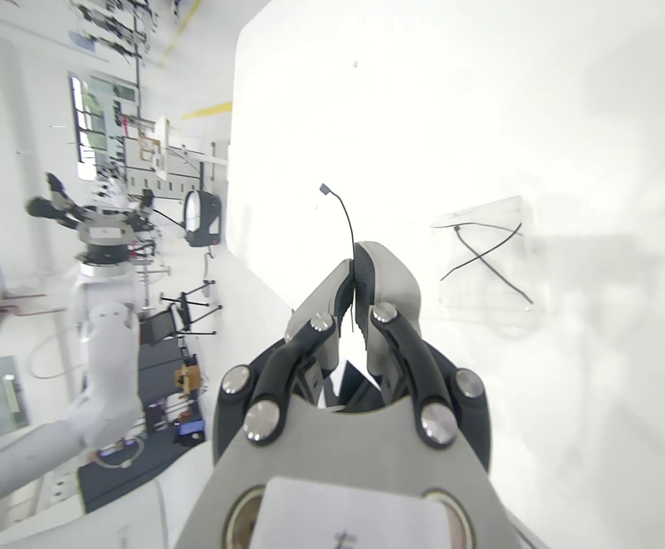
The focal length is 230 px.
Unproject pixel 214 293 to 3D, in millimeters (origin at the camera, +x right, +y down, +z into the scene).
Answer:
(-1988, 536, 3319)

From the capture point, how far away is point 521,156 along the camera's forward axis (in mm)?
189

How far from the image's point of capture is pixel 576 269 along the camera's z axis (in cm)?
16.8

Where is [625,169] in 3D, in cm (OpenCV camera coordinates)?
(17.7, -5.6, 15.0)

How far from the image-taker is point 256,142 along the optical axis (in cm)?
55.4

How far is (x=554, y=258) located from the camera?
17.7 cm

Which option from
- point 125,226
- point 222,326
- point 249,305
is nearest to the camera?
point 125,226

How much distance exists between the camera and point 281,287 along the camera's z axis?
0.49 meters

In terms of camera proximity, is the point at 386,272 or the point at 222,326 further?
the point at 222,326

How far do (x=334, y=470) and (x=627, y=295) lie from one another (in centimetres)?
21.0

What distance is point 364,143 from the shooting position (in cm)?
31.0

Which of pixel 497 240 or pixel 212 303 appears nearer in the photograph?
pixel 497 240

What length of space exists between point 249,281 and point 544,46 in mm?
2676

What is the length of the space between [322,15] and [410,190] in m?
0.34

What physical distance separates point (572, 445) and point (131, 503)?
0.57 metres

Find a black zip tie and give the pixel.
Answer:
(347, 218)

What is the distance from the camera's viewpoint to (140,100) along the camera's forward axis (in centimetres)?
435.3

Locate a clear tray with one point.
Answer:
(497, 208)

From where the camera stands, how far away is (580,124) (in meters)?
0.16
